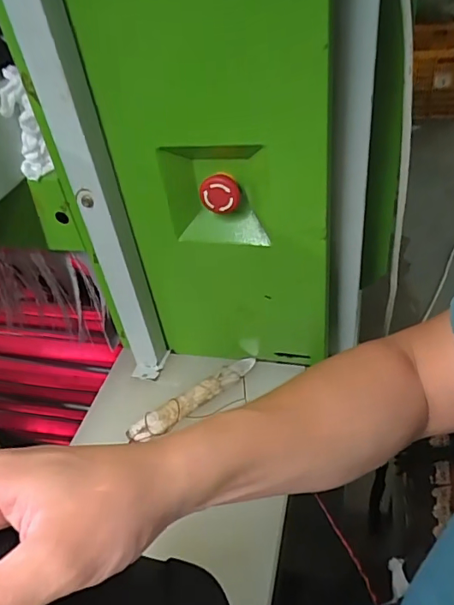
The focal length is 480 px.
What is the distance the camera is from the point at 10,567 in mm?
198

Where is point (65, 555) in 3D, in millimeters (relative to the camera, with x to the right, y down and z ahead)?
(-68, 107, 205)

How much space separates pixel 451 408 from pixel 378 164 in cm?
24.1

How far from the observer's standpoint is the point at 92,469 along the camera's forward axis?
0.768 feet

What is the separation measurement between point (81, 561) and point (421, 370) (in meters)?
0.268

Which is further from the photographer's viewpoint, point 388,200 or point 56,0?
point 388,200

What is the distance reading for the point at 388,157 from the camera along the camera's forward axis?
48.2cm

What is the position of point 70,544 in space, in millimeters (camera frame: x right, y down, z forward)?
(-67, 104, 208)

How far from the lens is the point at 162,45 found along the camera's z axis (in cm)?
21.9

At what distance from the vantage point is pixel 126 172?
0.447 metres

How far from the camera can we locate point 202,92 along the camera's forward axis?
302mm

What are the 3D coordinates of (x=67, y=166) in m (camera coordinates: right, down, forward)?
(-0.142, -0.121, 0.429)

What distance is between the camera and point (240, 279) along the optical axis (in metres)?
0.504

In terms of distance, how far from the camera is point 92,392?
0.890 m

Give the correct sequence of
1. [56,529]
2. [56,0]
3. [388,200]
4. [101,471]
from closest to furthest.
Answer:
[56,529]
[101,471]
[56,0]
[388,200]

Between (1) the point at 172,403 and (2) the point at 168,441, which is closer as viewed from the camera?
(2) the point at 168,441

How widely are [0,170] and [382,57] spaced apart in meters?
0.351

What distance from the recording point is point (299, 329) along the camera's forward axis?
0.533 meters

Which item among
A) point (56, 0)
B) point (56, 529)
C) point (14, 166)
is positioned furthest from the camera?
point (14, 166)

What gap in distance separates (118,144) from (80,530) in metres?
0.305

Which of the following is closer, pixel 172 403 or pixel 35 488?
pixel 35 488

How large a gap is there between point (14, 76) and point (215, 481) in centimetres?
39.6

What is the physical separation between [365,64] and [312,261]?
0.173m
